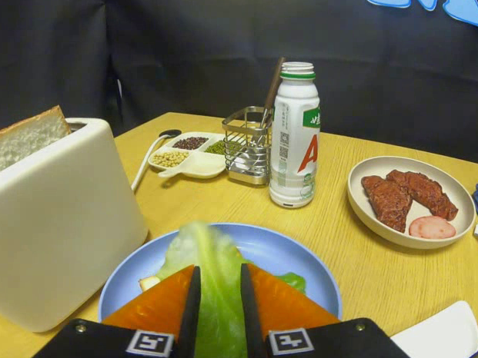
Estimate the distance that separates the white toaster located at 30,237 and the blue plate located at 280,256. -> About 224 millimetres.
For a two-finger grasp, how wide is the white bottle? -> About 54 millimetres.
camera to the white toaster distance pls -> About 142 millimetres.
